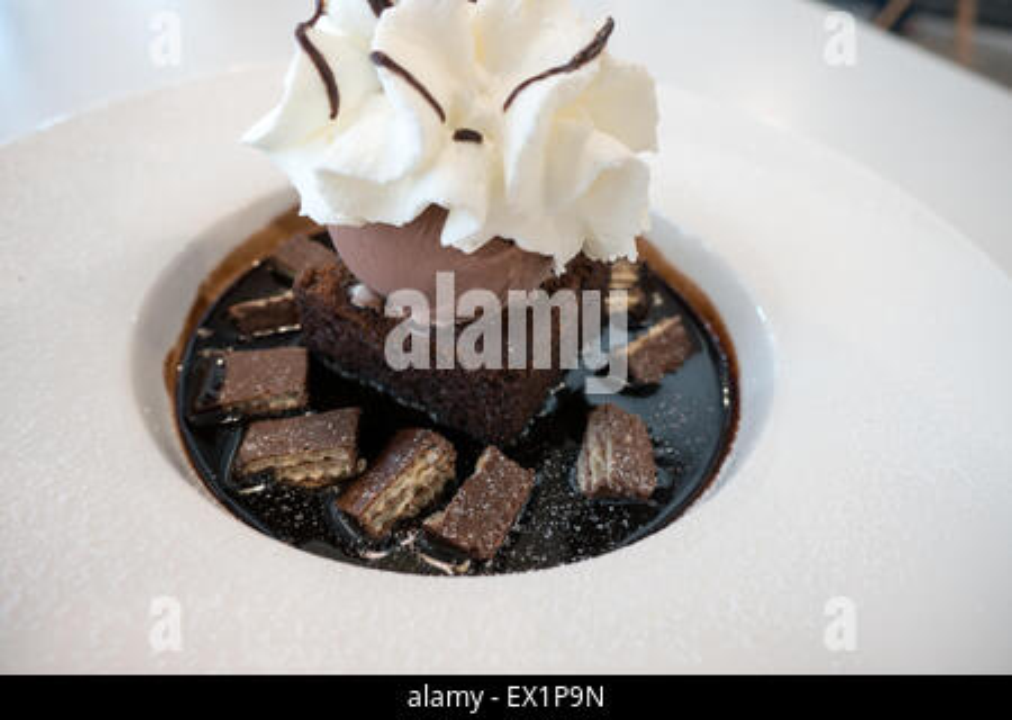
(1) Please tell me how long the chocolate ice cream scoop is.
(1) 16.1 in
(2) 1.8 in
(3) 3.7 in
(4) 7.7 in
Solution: (2) 1.8 in
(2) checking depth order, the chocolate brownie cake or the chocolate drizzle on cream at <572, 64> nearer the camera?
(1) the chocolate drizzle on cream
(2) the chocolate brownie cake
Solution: (1) the chocolate drizzle on cream
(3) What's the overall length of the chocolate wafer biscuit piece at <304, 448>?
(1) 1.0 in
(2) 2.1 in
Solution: (1) 1.0 in
